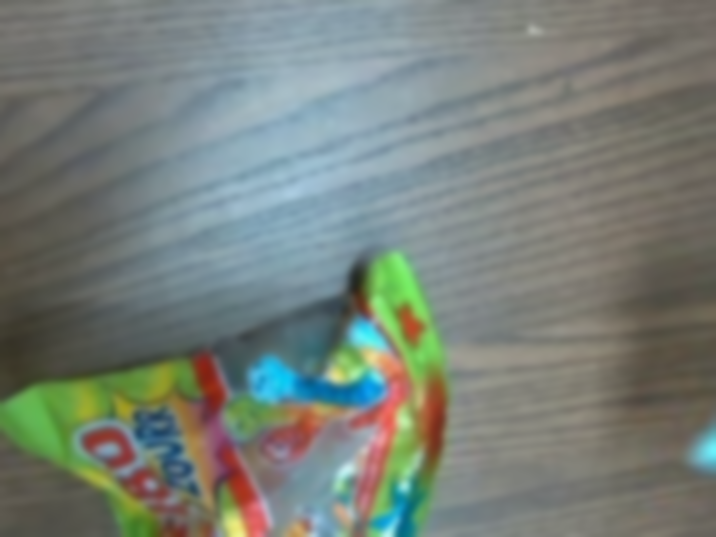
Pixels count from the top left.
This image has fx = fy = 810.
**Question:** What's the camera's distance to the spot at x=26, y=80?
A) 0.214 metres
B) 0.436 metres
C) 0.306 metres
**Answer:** C) 0.306 metres

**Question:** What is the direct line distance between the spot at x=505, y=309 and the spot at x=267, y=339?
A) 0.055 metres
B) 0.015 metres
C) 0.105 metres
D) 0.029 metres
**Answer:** C) 0.105 metres

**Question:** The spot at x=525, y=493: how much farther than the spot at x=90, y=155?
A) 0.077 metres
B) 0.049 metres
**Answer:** B) 0.049 metres

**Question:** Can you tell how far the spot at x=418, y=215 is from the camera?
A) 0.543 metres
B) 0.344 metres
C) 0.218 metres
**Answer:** B) 0.344 metres

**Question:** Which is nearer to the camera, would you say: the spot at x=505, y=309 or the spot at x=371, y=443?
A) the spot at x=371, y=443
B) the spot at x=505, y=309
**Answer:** A) the spot at x=371, y=443

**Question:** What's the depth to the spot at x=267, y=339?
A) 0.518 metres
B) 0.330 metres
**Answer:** B) 0.330 metres

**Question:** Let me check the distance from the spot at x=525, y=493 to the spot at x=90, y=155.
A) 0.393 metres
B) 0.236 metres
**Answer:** B) 0.236 metres

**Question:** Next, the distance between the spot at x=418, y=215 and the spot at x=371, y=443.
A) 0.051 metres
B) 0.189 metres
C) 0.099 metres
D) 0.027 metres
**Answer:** C) 0.099 metres

